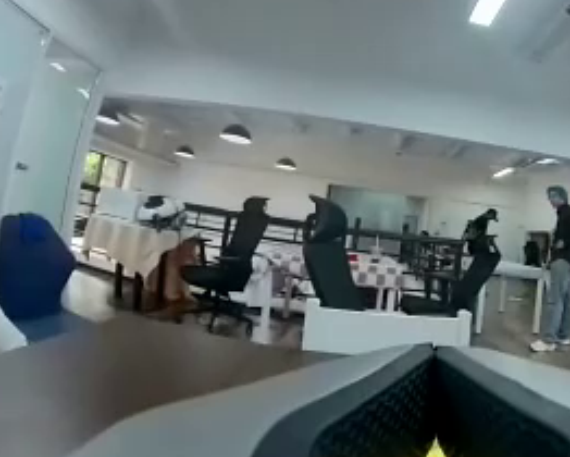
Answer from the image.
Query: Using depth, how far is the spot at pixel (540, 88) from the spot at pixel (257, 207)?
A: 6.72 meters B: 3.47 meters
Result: B
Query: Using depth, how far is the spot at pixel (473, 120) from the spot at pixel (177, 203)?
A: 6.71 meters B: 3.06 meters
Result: B
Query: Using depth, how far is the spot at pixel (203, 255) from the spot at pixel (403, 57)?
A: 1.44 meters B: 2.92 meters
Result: B
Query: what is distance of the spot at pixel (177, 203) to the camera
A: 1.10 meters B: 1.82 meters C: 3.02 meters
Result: C
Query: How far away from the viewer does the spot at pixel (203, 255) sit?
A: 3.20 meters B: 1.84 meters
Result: A
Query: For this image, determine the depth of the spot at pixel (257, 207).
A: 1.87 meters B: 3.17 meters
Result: B
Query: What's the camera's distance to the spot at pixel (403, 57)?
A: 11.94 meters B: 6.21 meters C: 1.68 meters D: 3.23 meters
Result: D
